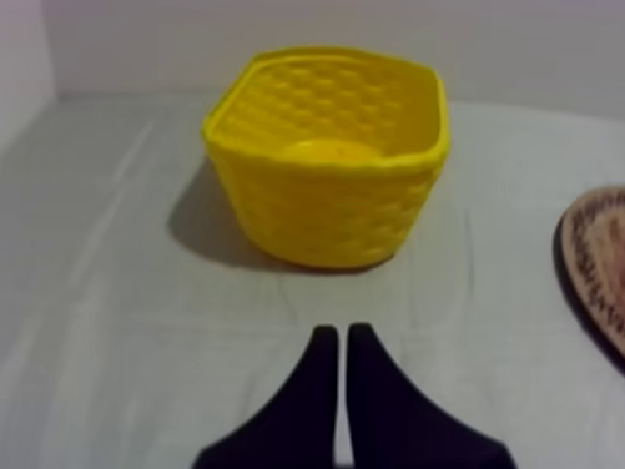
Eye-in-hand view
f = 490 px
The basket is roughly 17.5 centimeters across.
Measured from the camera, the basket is 34.8 centimeters away.
